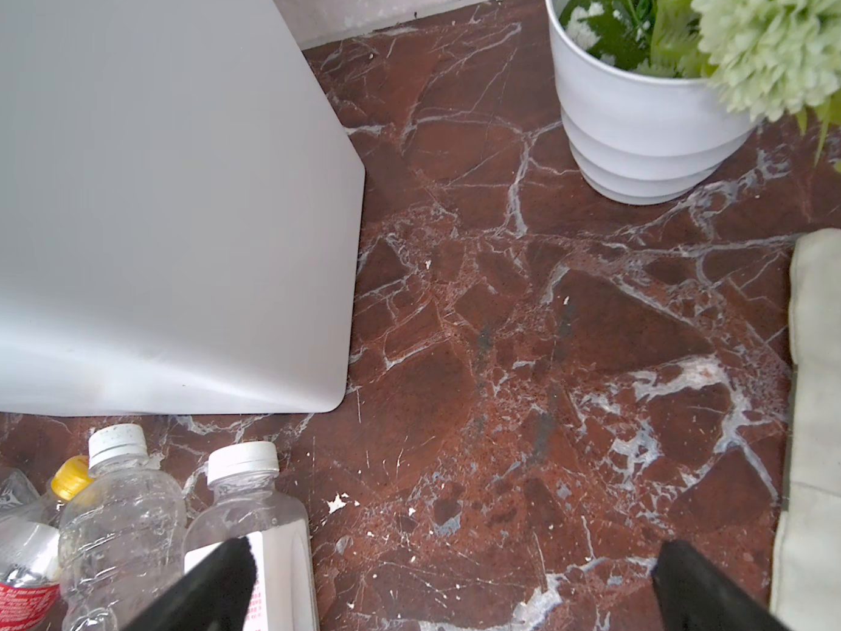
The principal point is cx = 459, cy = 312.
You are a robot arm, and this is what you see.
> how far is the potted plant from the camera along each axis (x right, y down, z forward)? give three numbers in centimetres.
(10.0, -8.0, 13.7)
